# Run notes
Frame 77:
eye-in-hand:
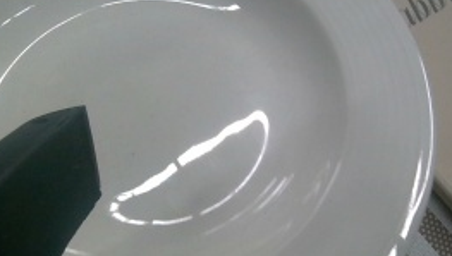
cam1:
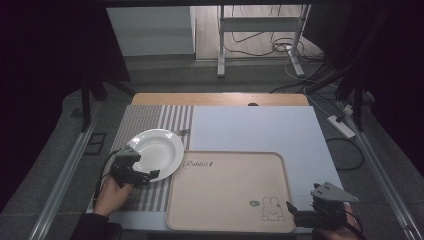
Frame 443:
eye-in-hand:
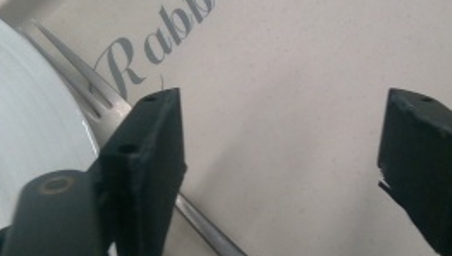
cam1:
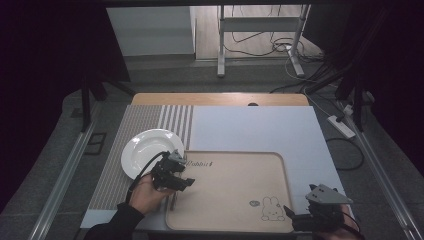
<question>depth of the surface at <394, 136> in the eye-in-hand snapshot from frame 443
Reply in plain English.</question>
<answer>10.0 cm from the camera.</answer>
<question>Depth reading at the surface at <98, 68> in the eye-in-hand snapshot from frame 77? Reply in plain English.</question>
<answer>The depth is 16.6 cm.</answer>
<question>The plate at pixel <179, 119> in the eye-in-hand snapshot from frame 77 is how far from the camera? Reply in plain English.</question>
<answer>Its depth is about 15.7 cm.</answer>
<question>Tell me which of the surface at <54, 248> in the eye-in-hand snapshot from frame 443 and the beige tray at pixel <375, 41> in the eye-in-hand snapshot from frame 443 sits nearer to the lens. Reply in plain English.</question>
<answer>The surface at <54, 248> in the eye-in-hand snapshot from frame 443 is closer.</answer>
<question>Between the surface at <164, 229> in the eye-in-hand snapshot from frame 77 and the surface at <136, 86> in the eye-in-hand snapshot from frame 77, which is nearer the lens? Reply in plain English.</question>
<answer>It looks like the surface at <164, 229> in the eye-in-hand snapshot from frame 77 is nearer.</answer>
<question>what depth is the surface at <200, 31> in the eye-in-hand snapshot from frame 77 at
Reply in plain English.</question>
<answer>I'd estimate 17.8 cm.</answer>
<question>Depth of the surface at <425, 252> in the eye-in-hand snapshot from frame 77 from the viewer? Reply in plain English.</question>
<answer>It's roughly 14.1 cm from the lens.</answer>
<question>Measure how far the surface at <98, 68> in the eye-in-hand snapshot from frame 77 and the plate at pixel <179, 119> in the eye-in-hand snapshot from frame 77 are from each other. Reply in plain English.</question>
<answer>They're about 4.2 cm apart.</answer>
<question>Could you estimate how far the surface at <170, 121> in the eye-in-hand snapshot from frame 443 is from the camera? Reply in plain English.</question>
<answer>9.9 cm from the camera.</answer>
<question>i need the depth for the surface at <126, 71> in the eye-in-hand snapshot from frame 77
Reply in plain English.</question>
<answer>The camera is 16.6 cm from the surface at <126, 71> in the eye-in-hand snapshot from frame 77.</answer>
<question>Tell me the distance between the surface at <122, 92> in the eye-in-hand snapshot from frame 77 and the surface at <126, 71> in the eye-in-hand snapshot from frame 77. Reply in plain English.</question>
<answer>Best guess: 1.0 cm.</answer>
